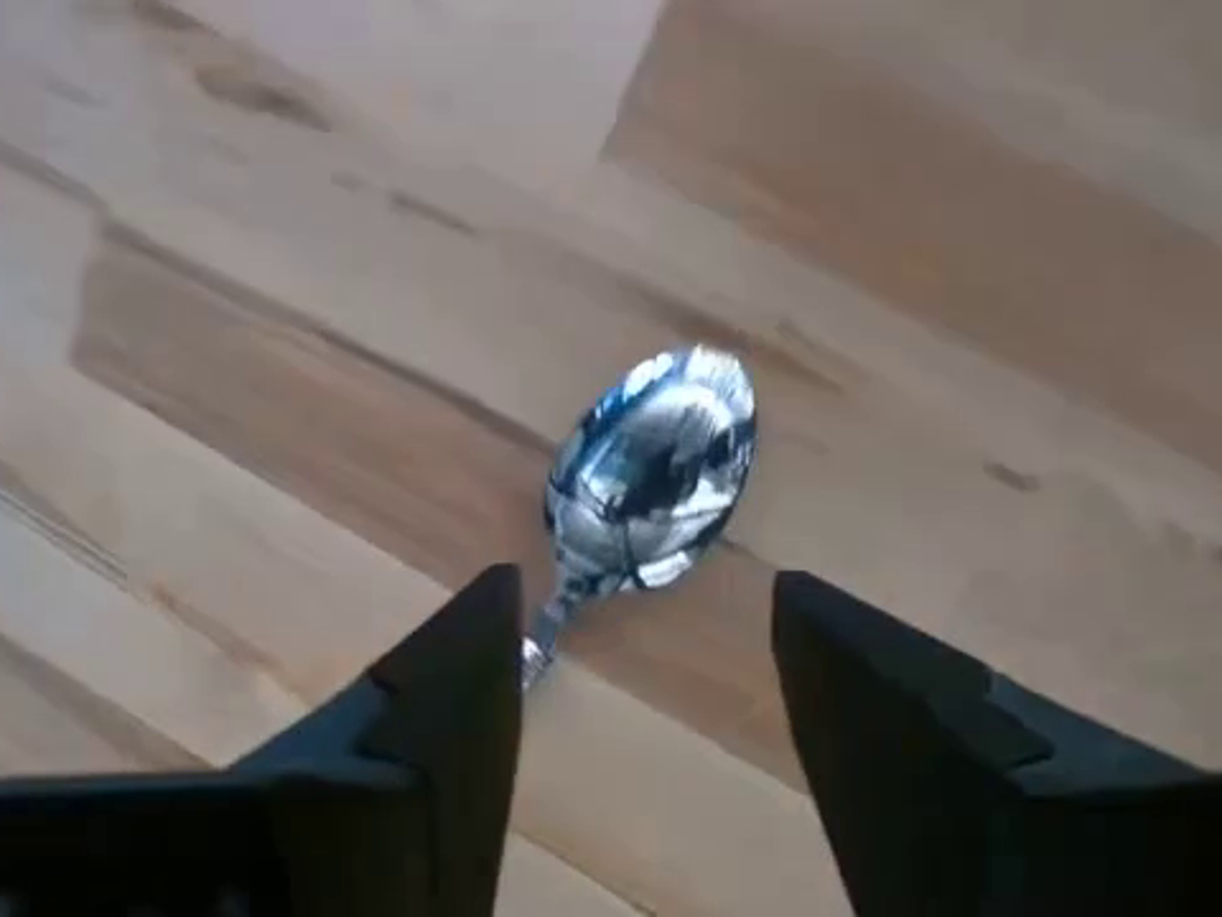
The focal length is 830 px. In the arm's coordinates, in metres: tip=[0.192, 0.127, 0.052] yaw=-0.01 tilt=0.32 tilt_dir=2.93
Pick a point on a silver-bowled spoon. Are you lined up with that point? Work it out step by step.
Silver-bowled spoon: at (653, 462)
Where the gripper would land: (732, 479)
Gap right in the picture ≈ -0.015 m
Gap up in the picture ≈ 0.003 m
Picture right, in the arm's axes = (cos(yaw), sin(yaw)) = (cos(-0.01), sin(-0.01)) = (1.000, -0.010)
Picture up, in the arm's axes = (-sin(yaw), cos(yaw)) = (0.010, 1.000)
Move = gap right · picture right + gap up · picture up = -0.015 · (1.000, -0.010) + 0.003 · (0.010, 1.000) = (-0.015, 0.003) m
Goal = tip + move = (0.192, 0.127) + (-0.015, 0.003) = (0.177, 0.130) m
Length of the move = √((-0.015)² + 0.003²) = 0.015 m
Lined up (within 0.02 m)? 0.015 < 0.02, so yes
